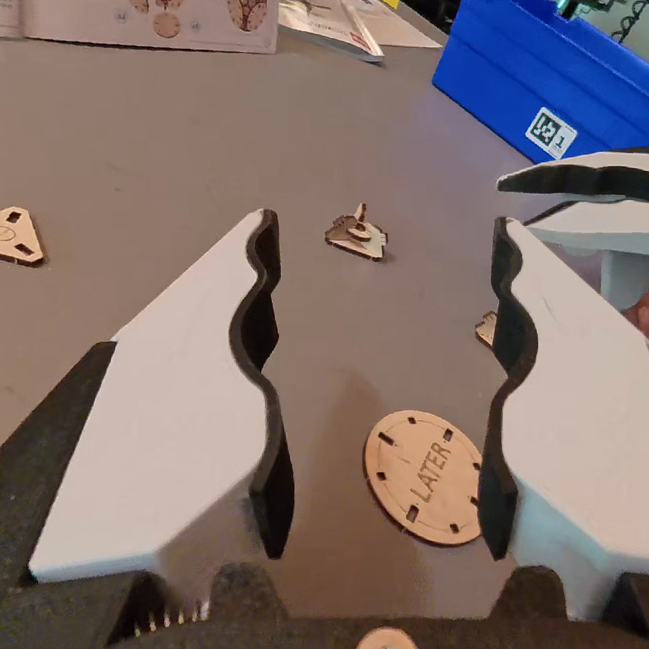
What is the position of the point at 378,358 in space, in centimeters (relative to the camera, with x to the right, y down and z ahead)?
(2.5, 1.3, 24.4)

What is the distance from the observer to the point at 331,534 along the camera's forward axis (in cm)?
18.4

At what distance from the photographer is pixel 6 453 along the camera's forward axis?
0.082 meters

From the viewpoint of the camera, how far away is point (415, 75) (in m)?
0.538

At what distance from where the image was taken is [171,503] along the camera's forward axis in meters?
0.073

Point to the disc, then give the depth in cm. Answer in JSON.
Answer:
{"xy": [424, 477], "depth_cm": 20.7}

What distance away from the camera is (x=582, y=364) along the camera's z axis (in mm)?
85

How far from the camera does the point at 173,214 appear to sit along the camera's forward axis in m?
0.261

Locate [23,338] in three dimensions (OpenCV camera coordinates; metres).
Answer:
(-0.092, 0.003, 0.194)

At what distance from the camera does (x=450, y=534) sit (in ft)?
0.637

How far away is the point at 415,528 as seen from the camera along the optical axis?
19.2 centimetres
